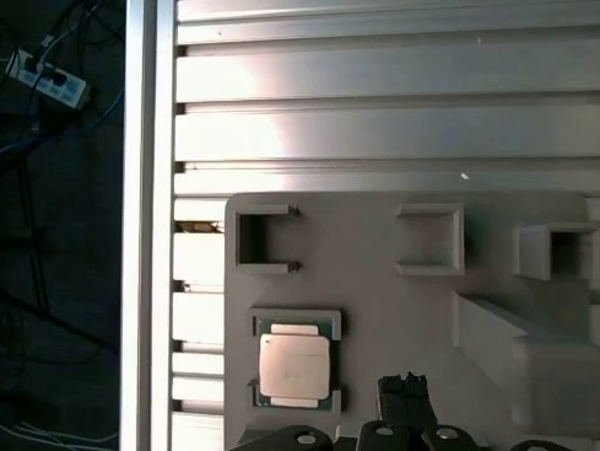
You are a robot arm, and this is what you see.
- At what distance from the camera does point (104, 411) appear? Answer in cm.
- 121.7 centimetres
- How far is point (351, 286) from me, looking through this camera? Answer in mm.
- 302 millimetres
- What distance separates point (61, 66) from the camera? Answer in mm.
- 1212 millimetres
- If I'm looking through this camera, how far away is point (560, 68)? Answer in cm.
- 29.5 centimetres
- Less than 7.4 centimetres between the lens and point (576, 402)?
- no
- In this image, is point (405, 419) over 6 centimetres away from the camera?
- yes
